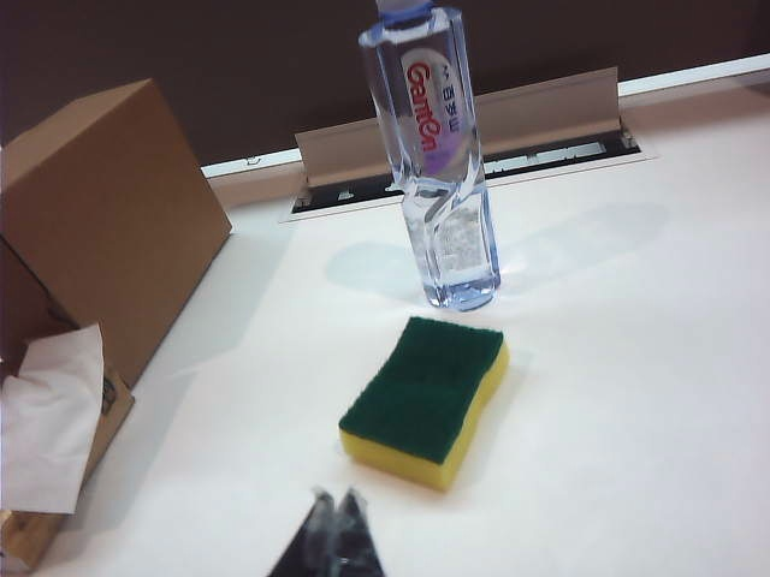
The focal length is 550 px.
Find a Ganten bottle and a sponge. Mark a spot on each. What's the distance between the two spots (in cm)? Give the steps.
Ganten bottle: pixel (436, 158), depth ≈ 34.1 cm
Sponge: pixel (424, 400), depth ≈ 32.5 cm
Offset in the image plane ≈ 14.9 cm
Depth offset = 34.1 − 32.5 = 1.6 cm
Total distance = √(offset in the image plane² + depth offset²) = √(14.9² + 1.6²) = 15.0 cm
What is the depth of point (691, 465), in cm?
28.5
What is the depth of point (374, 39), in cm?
31.3
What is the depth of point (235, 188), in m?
0.714
